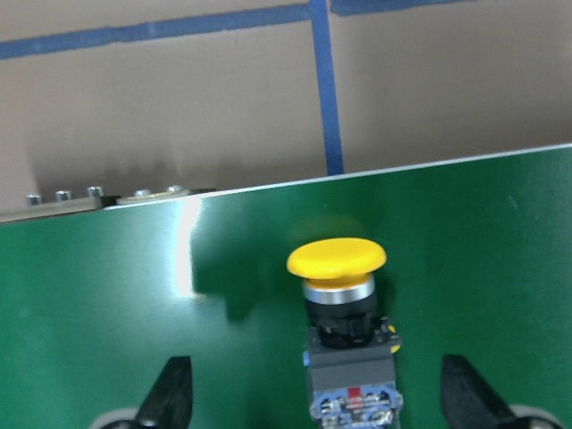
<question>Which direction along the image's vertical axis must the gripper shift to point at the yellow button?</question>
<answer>Seen from the hand camera, aiming at the yellow button calls for a shift up.</answer>
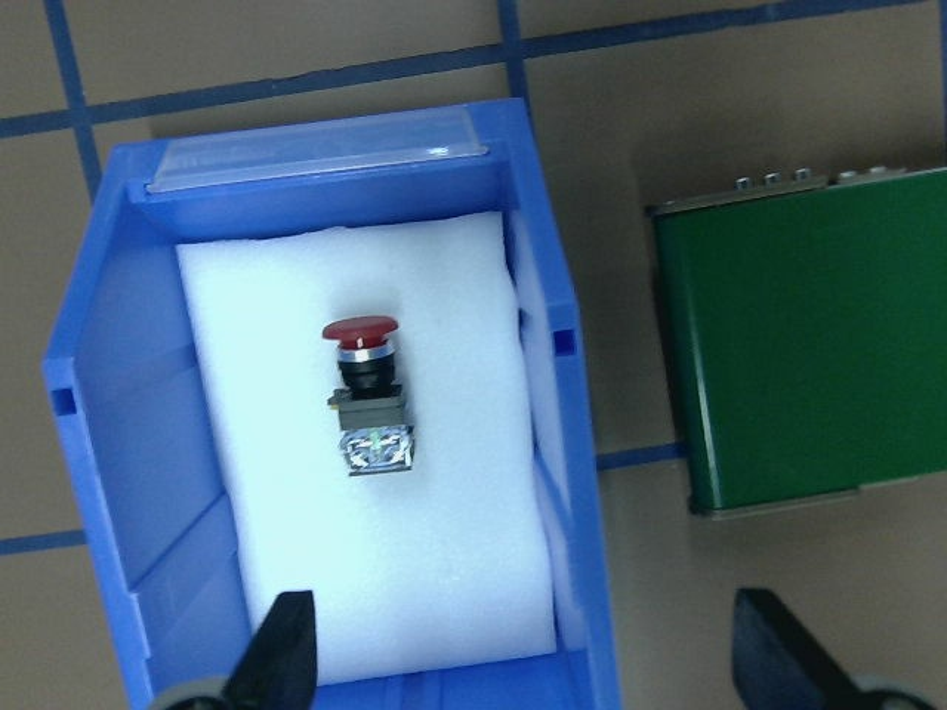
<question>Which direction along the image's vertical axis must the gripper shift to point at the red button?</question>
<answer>Seen from the hand camera, aiming at the red button calls for a shift up.</answer>
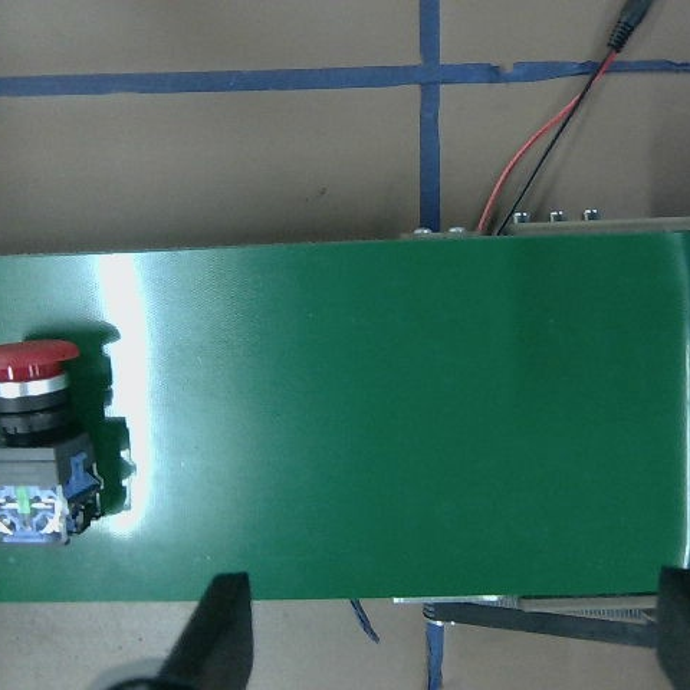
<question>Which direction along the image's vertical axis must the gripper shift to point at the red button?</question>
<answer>Seen from the hand camera, aiming at the red button calls for a shift up.</answer>
